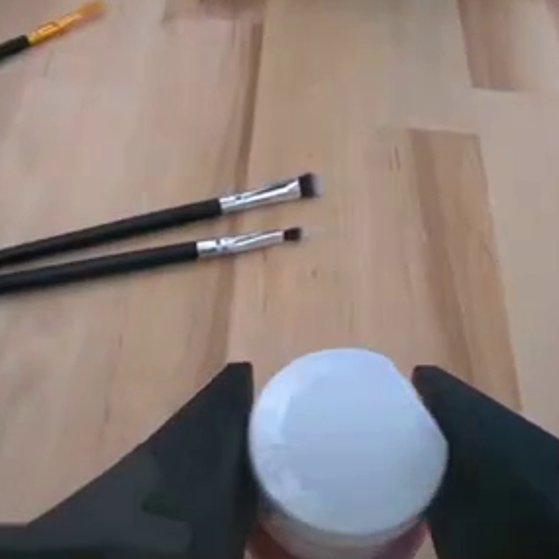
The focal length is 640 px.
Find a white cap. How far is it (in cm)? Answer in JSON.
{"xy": [350, 446], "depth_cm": 8.5}
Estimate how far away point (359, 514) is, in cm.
8.0
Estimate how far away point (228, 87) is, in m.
0.265
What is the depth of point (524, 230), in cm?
23.6
